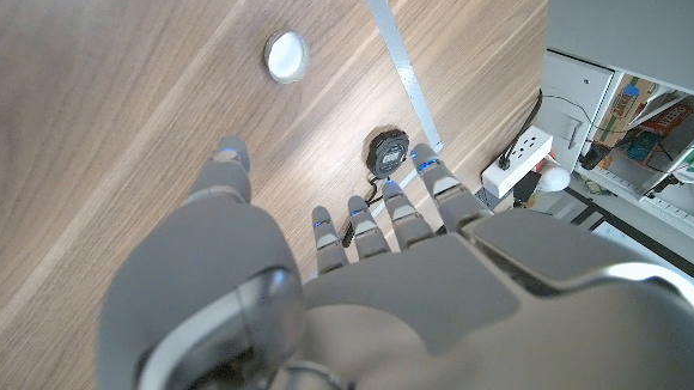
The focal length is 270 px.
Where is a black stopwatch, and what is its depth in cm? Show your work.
Pixel: (391, 151)
Opposite edges: (370, 169), (404, 134)
Size in pixels = sqrt((404 - 370)^2 + (169 - 134)^2) = 49 px
Physical size ≈ 6.3 cm
Depth = focal length * physical size / size in pixels = 270 * 6.3 / 49 = 34.7 cm
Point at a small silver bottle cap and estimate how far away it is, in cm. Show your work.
Pixel: (286, 56)
Opposite edges: (266, 64), (307, 50)
Size in pixels = sqrt((307 - 266)^2 + (64 - 50)^2) = 43 px
Physical size ≈ 4.0 cm
Depth = focal length * physical size / size in pixels = 270 * 4.0 / 43 = 25.1 cm
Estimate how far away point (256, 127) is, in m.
0.266
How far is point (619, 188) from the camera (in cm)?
164.6
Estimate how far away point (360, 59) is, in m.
0.278
